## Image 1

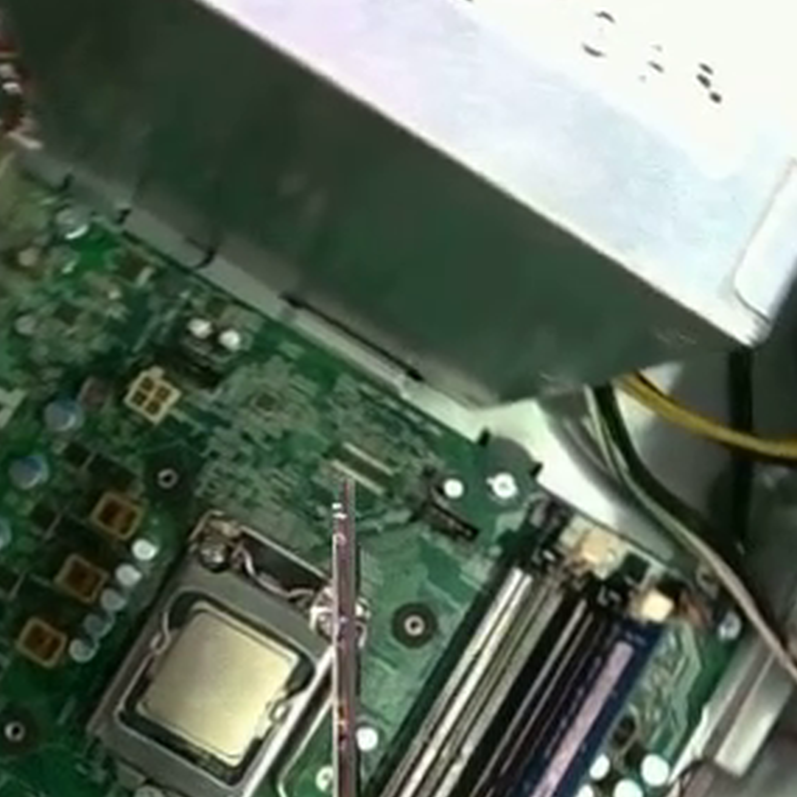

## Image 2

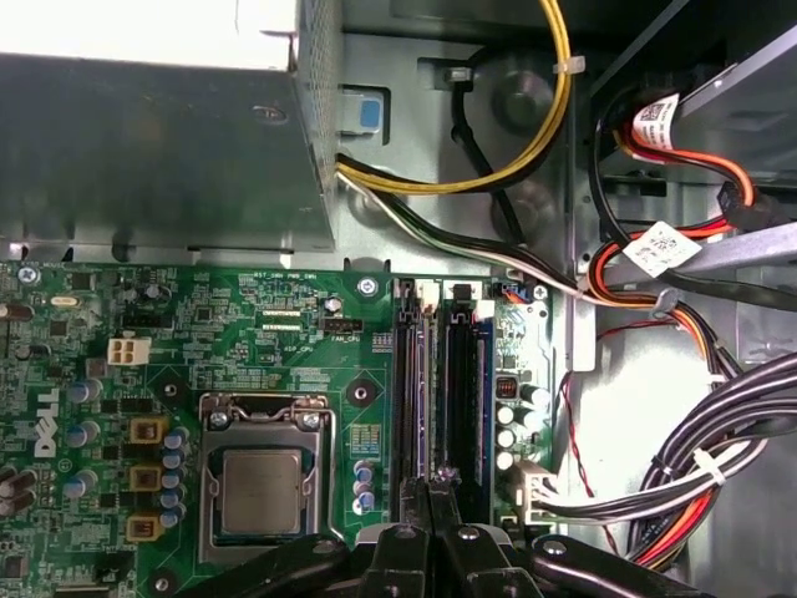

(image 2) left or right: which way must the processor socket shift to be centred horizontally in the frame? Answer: right
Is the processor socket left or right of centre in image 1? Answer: left
